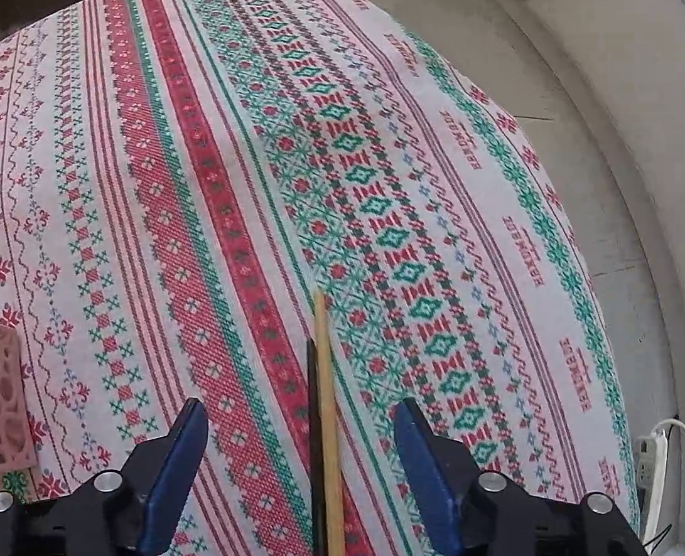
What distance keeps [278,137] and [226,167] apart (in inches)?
1.14

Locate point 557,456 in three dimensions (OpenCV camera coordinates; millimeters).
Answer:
(113, 87, 161)

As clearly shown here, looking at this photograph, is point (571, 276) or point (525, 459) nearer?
point (525, 459)

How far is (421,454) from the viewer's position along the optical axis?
0.088m

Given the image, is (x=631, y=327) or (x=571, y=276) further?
(x=631, y=327)

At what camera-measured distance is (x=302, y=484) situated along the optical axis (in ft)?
0.465

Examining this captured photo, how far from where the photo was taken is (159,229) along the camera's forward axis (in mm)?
163

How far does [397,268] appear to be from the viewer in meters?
0.177

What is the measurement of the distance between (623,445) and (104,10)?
1.492ft

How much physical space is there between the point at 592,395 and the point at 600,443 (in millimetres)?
28

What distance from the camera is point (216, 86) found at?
0.185m

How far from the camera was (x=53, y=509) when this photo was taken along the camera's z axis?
0.176ft

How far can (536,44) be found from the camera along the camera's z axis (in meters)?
0.677

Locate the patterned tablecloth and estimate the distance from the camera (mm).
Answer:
(191, 184), 168 mm

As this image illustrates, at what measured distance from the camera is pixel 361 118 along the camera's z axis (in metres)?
0.192

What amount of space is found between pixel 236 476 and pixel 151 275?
0.309 feet

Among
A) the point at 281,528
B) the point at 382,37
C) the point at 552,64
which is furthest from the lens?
the point at 552,64

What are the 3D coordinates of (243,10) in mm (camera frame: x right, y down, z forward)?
(-61, -184, 212)
